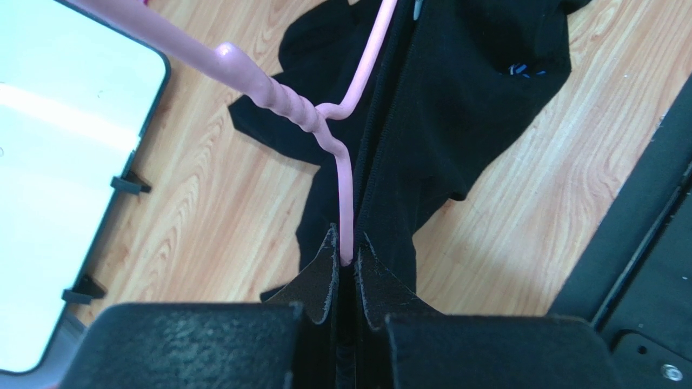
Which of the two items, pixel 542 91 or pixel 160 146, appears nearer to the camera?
pixel 542 91

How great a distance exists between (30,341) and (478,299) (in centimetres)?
50.7

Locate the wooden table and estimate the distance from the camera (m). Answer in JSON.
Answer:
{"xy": [203, 202], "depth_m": 0.402}

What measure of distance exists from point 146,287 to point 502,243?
1.316ft

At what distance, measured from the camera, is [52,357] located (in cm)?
43.5

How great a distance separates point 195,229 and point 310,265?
1.118 feet

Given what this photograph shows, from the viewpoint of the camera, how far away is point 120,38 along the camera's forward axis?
379 mm

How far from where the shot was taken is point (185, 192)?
16.13 inches

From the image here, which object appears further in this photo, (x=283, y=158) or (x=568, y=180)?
(x=283, y=158)

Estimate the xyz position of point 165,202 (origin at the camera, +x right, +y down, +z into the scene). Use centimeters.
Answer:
(-22.1, 0.6, 41.7)

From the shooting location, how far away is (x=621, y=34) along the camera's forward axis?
289mm

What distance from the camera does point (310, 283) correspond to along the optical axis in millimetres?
90

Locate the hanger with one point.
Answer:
(346,187)

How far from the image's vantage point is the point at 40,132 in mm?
375

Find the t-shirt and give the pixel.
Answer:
(454,97)

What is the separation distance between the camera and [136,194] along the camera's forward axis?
40.8 cm

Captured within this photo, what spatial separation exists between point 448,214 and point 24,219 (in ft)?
1.498

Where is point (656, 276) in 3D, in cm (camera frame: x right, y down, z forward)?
(23.9, 6.2, 27.2)

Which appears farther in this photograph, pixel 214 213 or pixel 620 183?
pixel 214 213

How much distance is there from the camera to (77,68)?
0.373 m
